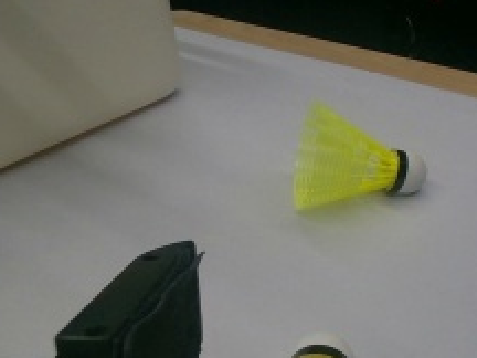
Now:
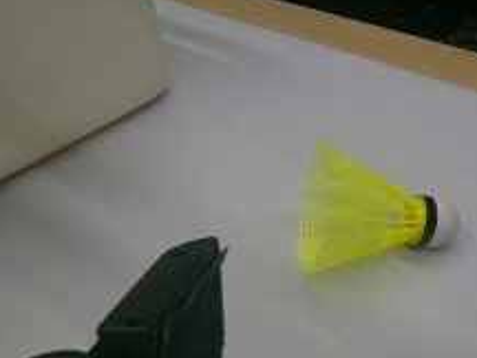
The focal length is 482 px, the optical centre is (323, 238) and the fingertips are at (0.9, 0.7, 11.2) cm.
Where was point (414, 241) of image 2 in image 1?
[388, 186]
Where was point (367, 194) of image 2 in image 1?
[351, 147]
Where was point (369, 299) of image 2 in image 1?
[353, 230]
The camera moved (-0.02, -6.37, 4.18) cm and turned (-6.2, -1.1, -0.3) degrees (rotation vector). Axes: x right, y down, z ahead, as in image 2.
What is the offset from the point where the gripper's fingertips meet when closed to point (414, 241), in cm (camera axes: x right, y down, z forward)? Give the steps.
Same point in image 1: (388, 186)
Lens distortion: small
Corrected for the turn = (388, 186) rotated by (6.2, 1.1, 0.3) degrees = (399, 133)
Shift in y = 133 - 241 = -108 px
Pixels from centre = 133 - 238 = -105 px
Depth = (focal length · move down - pixels from centre · move ahead) / shift = (482 · (-6.37) - (-105) · 4.18) / (-108) = (-3070.34 - (-438.9)) / (-108) = -2631.44 / (-108) = 24.4 cm
Right of the camera = (x - centre x) · depth / focal length = (414 - 323) · 24.4 / 482 = 4.6 cm
Down from the camera = (y - centre y) · depth / focal length = (241 - 238) · 24.4 / 482 = 0.2 cm
Offset = (right, down, depth) - fingertips = (4.6, 0.2, 24.4) - (0.9, 0.7, 11.2) = (3.7, -0.5, 13.2) cm
Between the fingers? no
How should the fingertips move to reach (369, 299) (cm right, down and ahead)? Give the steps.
Same point in image 1: (353, 230)
Lens distortion: small
Corrected for the turn = (353, 230) rotated by (6.2, 1.1, 0.3) degrees = (363, 178)
Shift in y = 178 - 299 = -121 px
Pixels from centre = 178 - 238 = -60 px
Depth = (focal length · move down - pixels from centre · move ahead) / shift = (482 · (-6.37) - (-60) · 4.18) / (-121) = (-3070.34 - (-250.8)) / (-121) = -2819.54 / (-121) = 23.3 cm
Right of the camera = (x - centre x) · depth / focal length = (369 - 323) · 23.3 / 482 = 2.2 cm
Down from the camera = (y - centre y) · depth / focal length = (299 - 238) · 23.3 / 482 = 2.9 cm
Offset = (right, down, depth) - fingertips = (2.2, 2.9, 23.3) - (0.9, 0.7, 11.2) = (1.3, 2.2, 12.1) cm
Between the fingers? no
